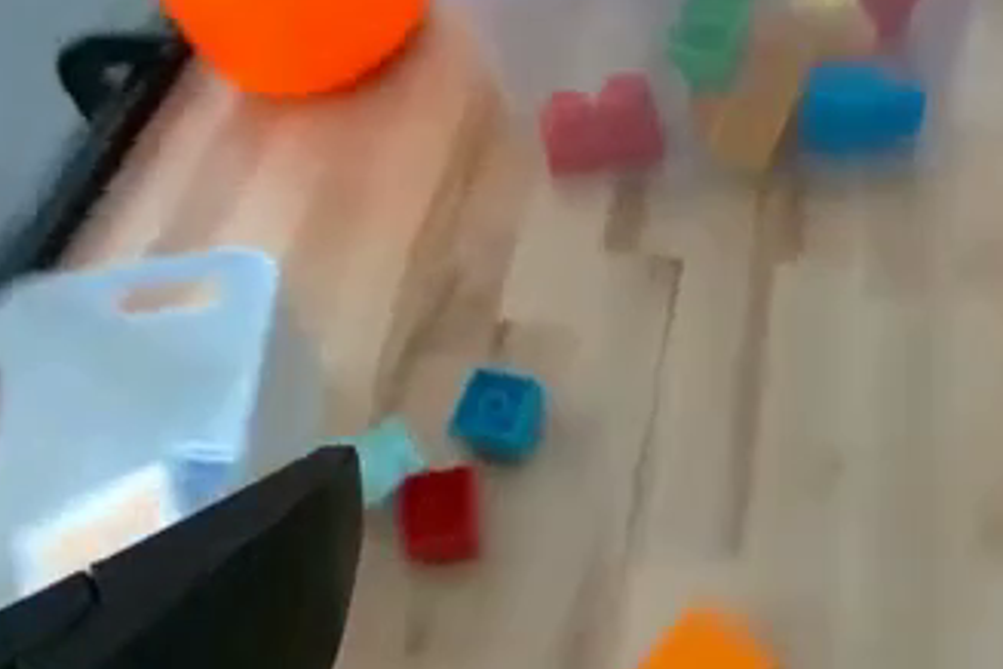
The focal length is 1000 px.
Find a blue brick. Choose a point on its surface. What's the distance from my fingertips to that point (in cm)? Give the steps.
Where the fingertips would meet: pixel (701, 484), depth ≈ 11.0 cm
Blue brick: pixel (501, 403), depth ≈ 43.5 cm
Ahead = object depth - fingertip depth = 43.5 - 11.0 = 32.5 cm
Right of the fingertips ≈ -5.7 cm
Down from the fingertips ≈ 2.2 cm
Distance = √(ahead² + right² + down²) = √(32.5² + (-5.7)² + 2.2²) = 33.1 cm
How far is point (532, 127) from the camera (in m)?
0.505
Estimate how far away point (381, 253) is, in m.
0.527
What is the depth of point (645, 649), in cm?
37.7
